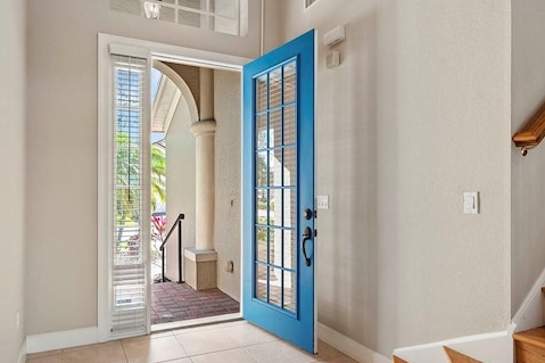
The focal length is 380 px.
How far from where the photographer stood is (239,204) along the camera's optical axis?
15.2 ft

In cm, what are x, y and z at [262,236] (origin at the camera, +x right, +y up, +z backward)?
(-10, -49, -340)

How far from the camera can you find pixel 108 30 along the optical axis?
3.08m

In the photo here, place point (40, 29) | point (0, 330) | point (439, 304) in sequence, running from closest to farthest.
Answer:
point (0, 330), point (439, 304), point (40, 29)

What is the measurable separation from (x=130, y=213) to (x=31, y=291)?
0.94 m

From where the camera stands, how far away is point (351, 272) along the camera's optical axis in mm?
2904

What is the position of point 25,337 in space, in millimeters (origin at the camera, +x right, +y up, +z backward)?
(-1866, -1179, -2679)

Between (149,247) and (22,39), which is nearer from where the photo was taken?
(22,39)

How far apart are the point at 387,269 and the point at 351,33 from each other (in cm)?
175

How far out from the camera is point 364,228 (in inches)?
110

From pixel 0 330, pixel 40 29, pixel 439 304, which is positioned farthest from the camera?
pixel 40 29

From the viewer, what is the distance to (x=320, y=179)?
3220 mm

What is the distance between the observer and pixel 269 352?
2888 millimetres

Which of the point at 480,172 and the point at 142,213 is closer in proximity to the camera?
the point at 480,172

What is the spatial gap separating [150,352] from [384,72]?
2.66 meters

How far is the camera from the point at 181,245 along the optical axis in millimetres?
5981

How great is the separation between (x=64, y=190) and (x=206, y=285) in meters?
2.67

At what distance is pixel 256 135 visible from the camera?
3.50 metres

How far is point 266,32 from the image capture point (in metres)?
3.81

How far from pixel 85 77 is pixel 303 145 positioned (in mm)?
1839

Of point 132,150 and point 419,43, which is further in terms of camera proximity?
point 132,150

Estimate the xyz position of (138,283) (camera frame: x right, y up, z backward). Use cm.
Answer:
(-114, -87, -311)

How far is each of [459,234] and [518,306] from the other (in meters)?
0.42
